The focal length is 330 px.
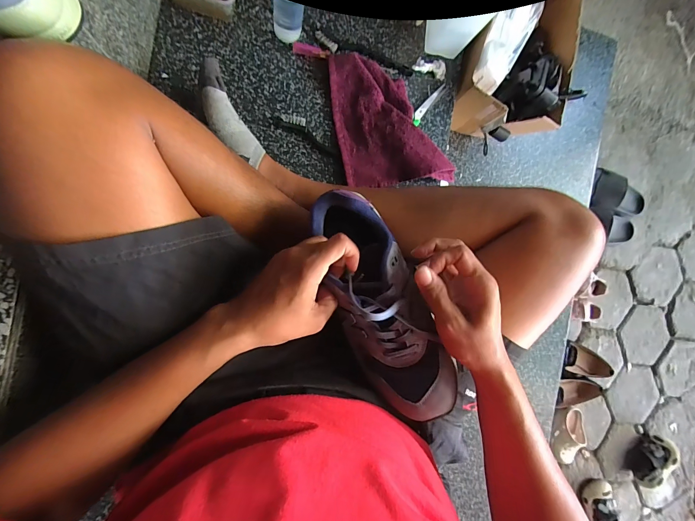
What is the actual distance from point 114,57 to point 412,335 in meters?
0.485

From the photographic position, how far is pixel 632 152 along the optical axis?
3.406 ft

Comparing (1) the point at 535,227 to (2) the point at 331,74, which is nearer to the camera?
(1) the point at 535,227

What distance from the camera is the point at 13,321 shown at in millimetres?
318

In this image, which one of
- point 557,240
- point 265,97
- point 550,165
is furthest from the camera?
point 550,165

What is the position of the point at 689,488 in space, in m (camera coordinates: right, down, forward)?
(1.147, 0.765, 1.097)

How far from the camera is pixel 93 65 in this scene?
27.1cm

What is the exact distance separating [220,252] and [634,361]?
1339 mm

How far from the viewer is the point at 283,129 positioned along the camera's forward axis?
1.760ft

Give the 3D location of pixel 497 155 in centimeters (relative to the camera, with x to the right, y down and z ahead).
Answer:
(36.5, -25.5, 79.5)

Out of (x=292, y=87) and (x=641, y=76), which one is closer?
(x=292, y=87)

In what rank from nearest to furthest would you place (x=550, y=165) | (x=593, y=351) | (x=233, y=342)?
(x=233, y=342), (x=550, y=165), (x=593, y=351)

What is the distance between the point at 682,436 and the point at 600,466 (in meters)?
0.321

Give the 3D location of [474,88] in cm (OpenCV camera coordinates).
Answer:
(22.4, -30.4, 57.7)

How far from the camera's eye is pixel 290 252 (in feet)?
1.057

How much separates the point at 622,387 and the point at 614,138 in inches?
31.34

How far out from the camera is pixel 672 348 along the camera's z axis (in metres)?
1.099

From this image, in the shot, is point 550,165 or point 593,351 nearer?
point 550,165

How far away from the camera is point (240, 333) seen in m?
0.299

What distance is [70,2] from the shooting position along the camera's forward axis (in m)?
0.294

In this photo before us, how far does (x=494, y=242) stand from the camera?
42.0cm

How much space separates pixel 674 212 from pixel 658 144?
0.230 m

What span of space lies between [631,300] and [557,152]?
0.599m
